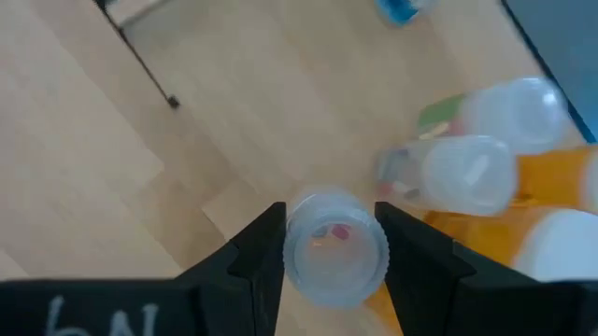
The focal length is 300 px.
The distance between the lens and the point at (164, 160) is 28.2 centimeters.
The vector from the point at (223, 65) to the point at (33, 205) has a length of 23.2 centimeters.
The distance between the lens and the point at (31, 210) is 25.6 centimeters.
The z-distance from the camera to the point at (33, 205) is 25.7 centimeters.
